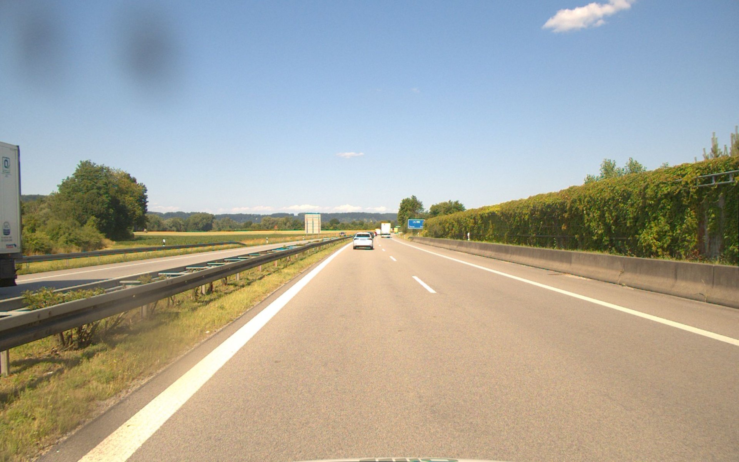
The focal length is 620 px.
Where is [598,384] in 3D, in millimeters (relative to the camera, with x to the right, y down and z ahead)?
(2360, 1583, 6575)

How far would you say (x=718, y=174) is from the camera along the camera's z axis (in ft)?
57.8

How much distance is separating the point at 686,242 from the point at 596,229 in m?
6.36

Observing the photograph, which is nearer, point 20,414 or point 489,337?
point 20,414

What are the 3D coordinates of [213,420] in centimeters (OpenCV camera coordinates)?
(-137, 156, 525)

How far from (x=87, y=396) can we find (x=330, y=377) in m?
2.42

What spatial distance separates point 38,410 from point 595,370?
5.78m

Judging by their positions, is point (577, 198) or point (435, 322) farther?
point (577, 198)

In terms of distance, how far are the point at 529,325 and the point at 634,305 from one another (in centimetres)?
430

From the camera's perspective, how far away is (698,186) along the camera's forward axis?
18782mm

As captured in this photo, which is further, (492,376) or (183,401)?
(492,376)

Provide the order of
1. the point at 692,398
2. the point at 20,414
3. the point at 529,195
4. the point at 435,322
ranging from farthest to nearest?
1. the point at 529,195
2. the point at 435,322
3. the point at 692,398
4. the point at 20,414

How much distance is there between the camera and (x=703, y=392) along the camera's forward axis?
245 inches

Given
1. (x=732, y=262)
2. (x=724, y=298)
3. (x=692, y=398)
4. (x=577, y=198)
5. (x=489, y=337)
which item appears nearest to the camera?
(x=692, y=398)

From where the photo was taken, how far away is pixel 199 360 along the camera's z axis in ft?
25.0

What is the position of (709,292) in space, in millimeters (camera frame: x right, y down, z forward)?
(7922, 1479, 14724)

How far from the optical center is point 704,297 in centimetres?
1485

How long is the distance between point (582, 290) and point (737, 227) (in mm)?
4392

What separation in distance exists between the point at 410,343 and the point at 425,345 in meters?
0.26

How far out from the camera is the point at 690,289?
15.6 meters

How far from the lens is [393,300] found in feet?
46.8

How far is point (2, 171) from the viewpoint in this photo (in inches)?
659

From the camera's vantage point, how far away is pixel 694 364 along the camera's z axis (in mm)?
7606
